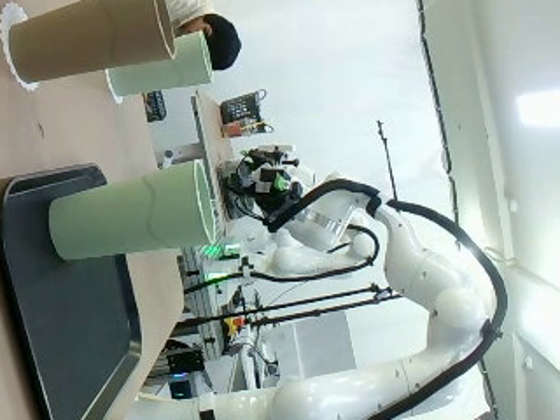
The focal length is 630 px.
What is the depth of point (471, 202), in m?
4.326
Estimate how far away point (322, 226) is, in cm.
131.8
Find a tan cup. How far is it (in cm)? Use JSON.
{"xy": [111, 28], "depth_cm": 57.8}
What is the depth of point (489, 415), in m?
3.724
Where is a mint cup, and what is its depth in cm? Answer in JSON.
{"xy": [161, 210], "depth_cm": 60.0}
